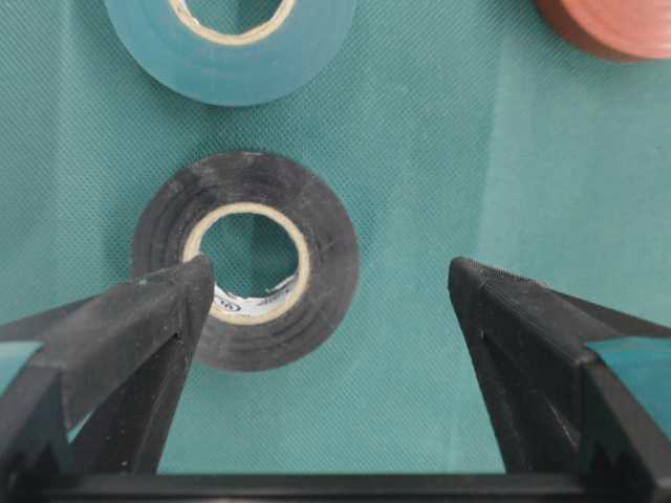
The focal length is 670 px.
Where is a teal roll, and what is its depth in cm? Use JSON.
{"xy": [253, 67], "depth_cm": 19.2}
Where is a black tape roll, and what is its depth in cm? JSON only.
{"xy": [295, 320], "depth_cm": 20.4}
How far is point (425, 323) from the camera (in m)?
0.227
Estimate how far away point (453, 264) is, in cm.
16.4
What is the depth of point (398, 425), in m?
0.232
